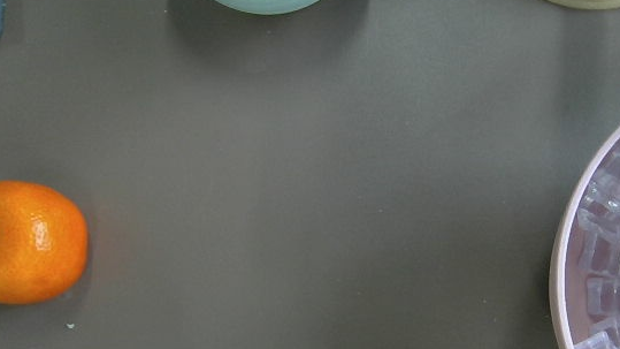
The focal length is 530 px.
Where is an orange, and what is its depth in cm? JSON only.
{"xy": [37, 226], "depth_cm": 30.1}
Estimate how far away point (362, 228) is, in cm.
33.4
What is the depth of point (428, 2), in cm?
35.4
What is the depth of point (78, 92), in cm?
36.0
